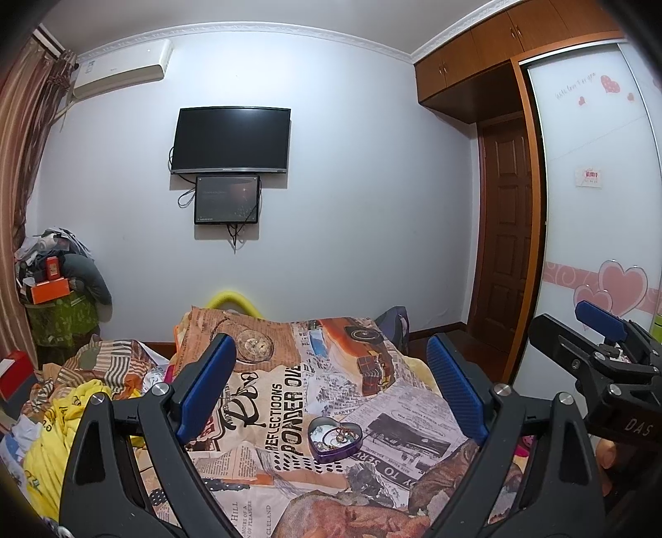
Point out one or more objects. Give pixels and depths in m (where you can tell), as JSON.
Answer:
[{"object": "sliding wardrobe", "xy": [600, 207]}, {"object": "orange box", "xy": [49, 290]}, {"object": "wooden door", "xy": [505, 265], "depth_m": 1.746}, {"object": "newspaper-print bedspread", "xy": [290, 393], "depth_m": 0.524}, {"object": "purple heart-shaped tin", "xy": [335, 440], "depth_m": 0.379}, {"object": "wall TV", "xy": [231, 141], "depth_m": 1.305}]

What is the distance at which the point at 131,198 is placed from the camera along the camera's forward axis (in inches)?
47.09

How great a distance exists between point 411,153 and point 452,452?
1.932 meters

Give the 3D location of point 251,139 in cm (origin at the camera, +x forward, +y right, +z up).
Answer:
(134.4, -48.4, 76.5)

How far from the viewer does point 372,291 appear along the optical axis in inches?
72.83

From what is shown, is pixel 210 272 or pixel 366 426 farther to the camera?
pixel 210 272

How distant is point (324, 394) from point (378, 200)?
148.2cm

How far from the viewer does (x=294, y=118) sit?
1464 mm

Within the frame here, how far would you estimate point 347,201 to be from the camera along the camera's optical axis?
5.500 ft

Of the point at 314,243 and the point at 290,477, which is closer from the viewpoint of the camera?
the point at 290,477

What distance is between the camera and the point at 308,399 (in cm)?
50.8

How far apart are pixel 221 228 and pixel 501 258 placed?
6.956 ft

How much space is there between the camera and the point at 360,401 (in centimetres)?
52.9

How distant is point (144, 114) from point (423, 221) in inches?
87.49

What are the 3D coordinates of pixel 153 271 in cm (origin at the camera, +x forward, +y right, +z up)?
(132.6, -113.0, -2.9)

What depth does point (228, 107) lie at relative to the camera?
125.4 centimetres

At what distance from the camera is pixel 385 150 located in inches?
67.09
